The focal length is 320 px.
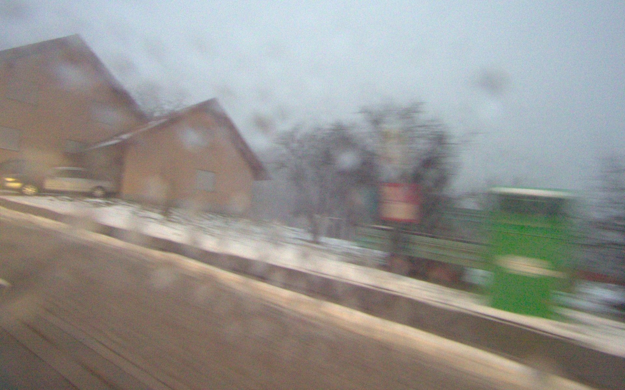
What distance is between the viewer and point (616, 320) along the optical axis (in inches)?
245

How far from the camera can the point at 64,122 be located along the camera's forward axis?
1983 centimetres

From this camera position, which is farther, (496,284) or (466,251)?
(466,251)

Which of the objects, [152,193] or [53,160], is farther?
[53,160]

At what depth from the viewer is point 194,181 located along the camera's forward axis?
19949 millimetres

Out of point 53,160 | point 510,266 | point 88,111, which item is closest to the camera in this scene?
point 510,266

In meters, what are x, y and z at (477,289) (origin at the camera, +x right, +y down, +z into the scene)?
(3.99, 2.01, 7.85)

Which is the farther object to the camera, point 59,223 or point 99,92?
point 99,92

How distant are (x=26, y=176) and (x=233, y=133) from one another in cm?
1070

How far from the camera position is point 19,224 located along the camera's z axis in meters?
8.50

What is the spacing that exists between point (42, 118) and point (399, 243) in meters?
22.7

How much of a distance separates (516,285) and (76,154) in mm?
24218

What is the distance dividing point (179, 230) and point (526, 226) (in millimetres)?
8728

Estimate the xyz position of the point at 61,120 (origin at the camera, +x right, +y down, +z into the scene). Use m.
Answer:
(-15.18, -4.80, 19.28)

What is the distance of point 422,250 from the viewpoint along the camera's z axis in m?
7.48

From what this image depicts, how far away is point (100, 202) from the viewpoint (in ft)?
47.4

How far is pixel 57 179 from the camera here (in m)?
15.3

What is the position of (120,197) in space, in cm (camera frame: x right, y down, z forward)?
(-1012, -30, 1678)

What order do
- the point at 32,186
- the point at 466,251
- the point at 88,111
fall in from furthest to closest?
the point at 88,111
the point at 32,186
the point at 466,251

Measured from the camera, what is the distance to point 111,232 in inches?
331

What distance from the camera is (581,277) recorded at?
267 inches

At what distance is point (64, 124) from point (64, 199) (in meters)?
8.63

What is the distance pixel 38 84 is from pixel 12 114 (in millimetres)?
2197
